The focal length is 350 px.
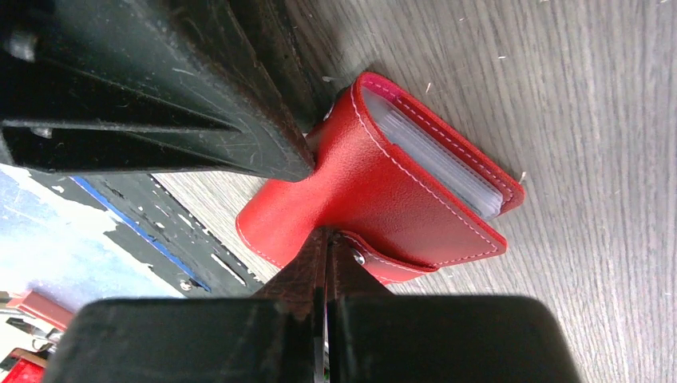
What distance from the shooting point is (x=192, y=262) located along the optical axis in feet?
0.85

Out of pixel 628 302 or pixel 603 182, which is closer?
pixel 603 182

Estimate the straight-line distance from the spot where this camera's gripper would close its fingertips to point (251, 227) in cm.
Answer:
4.1

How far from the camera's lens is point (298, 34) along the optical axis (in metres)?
0.11

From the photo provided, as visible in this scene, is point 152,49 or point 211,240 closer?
point 152,49

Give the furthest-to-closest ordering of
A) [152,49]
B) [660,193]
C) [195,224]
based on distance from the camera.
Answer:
[195,224] > [660,193] > [152,49]

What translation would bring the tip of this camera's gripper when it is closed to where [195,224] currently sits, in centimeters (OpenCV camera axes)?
(-8.5, 0.0, 6.8)

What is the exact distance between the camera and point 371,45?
0.10 metres

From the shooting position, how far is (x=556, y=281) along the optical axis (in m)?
0.15

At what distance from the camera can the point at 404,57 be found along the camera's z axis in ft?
0.34

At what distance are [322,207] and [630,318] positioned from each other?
15.2 centimetres

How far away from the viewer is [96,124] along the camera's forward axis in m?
0.07

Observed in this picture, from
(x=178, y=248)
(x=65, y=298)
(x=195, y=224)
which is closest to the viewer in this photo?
(x=195, y=224)

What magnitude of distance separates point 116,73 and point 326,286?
0.07 m

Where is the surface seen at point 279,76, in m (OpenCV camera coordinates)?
(-0.016, -0.035, 0.102)

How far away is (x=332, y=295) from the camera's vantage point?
0.08 meters

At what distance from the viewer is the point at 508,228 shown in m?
0.14

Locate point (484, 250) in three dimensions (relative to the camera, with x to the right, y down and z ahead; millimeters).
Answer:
(52, 19, 120)

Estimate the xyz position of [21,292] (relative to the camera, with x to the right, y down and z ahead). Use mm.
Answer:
(-455, 140, 496)

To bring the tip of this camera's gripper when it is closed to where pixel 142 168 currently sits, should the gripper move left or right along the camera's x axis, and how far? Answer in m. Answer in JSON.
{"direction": "left", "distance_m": 0.051}

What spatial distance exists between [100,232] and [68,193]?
1.72 inches

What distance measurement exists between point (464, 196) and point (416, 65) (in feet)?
0.15

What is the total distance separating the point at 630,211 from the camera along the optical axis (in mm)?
117

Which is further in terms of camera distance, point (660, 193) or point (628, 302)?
point (628, 302)

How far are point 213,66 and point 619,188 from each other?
12.8 cm

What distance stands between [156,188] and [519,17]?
194 mm

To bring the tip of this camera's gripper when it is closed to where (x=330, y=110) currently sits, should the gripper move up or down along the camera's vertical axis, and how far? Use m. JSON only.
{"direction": "up", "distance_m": 0.048}
